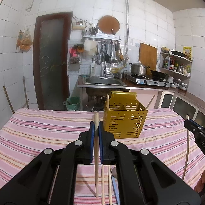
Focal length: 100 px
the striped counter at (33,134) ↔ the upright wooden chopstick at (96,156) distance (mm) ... 340
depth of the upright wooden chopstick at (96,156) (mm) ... 106
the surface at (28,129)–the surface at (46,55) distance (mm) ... 1419
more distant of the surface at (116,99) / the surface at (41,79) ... surface at (41,79)
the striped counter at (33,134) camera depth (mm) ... 303
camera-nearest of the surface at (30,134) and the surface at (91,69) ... surface at (30,134)
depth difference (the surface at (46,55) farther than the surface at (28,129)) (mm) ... 944
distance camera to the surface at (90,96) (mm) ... 1202
